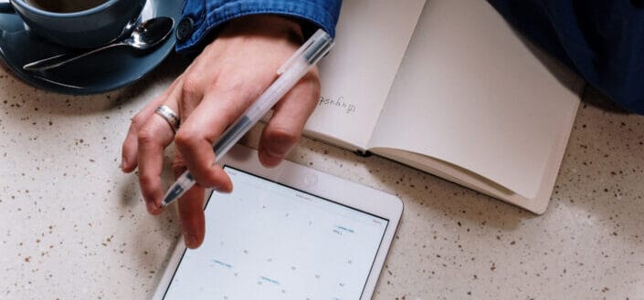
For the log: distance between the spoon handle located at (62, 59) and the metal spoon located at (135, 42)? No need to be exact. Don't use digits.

two inches

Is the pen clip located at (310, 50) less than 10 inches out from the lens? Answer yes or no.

no

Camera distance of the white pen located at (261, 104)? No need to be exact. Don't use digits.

twenty-five inches

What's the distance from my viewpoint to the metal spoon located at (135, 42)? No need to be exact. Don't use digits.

twenty-seven inches

